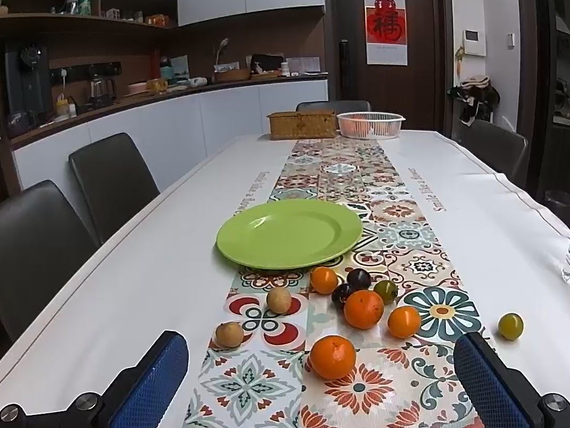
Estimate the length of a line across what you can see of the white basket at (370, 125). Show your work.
True size ≈ 24.3 cm
Edge pixels: (338, 125), (401, 125)
Size in pixels = 401 - 338 = 63 px
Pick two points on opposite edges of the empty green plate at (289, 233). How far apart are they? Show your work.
True size ≈ 22.1 cm
Edge pixels: (215, 239), (362, 229)
Size in pixels = sqrt((362 - 215)^2 + (239 - 229)^2) = 147 px
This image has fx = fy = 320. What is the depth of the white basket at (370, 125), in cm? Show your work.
Depth = focal length * true size / size in pixels = 320 * 24.3 / 63 = 123.4 cm
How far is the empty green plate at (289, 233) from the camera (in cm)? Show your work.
Depth = focal length * true size / size in pixels = 320 * 22.1 / 147 = 48.1 cm
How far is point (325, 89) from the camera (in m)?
2.002
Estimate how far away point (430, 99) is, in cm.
241.8
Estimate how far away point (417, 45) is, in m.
2.197
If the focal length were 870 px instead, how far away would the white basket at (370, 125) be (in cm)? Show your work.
Depth = focal length * true size / size in pixels = 870 * 24.3 / 63 = 335.6 cm
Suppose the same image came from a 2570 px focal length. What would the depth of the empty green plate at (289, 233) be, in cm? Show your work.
Depth = focal length * true size / size in pixels = 2570 * 22.1 / 147 = 386.4 cm
